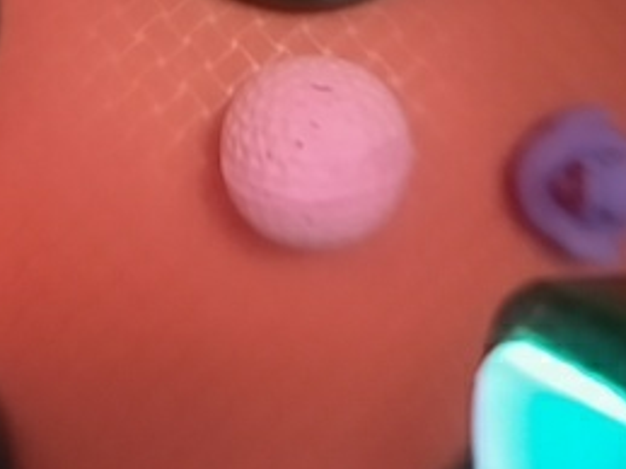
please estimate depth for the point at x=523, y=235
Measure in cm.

21.4 centimeters from the camera.

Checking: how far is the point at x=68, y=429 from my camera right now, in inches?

7.7 inches, roughly.

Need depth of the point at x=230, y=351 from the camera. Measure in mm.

Maybe 201 millimeters.

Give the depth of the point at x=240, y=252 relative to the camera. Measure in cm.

It's about 20.1 centimeters away.

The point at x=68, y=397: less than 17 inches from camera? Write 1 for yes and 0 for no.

1

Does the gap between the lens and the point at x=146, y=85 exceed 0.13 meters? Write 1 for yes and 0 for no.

1

